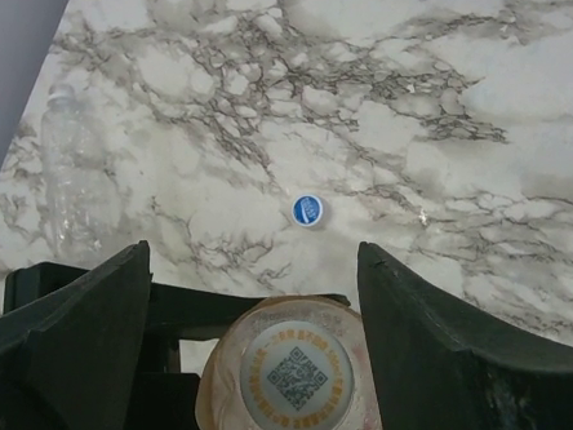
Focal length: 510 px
Is point (399, 236) set back farther from the camera than point (23, 222)?
No
Which has the larger depth value, point (314, 1) or point (154, 420)?
Point (314, 1)
Find the distance between point (20, 125) and point (23, 222). (in millimetres)
129 millimeters
For point (549, 350) and point (549, 301), whose distance to the camera is larger?
Point (549, 301)
